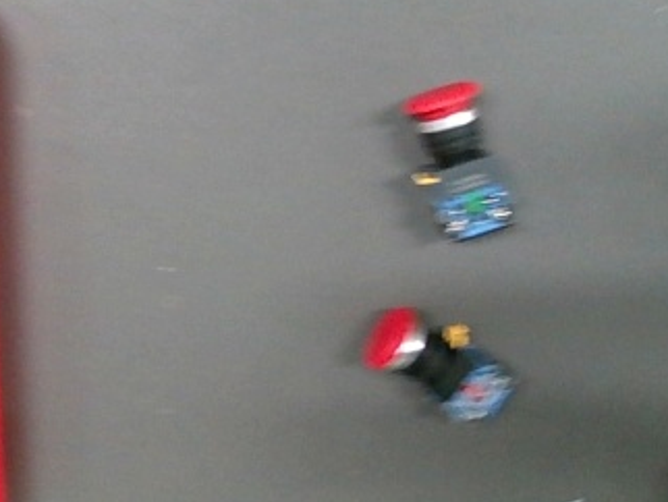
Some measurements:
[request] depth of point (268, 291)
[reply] Roughly 17.9 inches.
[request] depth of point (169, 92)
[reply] Roughly 16.8 inches.
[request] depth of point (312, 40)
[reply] Roughly 16.9 inches.
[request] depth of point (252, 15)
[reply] Roughly 16.7 inches.
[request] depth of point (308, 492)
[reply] Roughly 18.9 inches.
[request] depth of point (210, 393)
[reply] Roughly 18.2 inches.
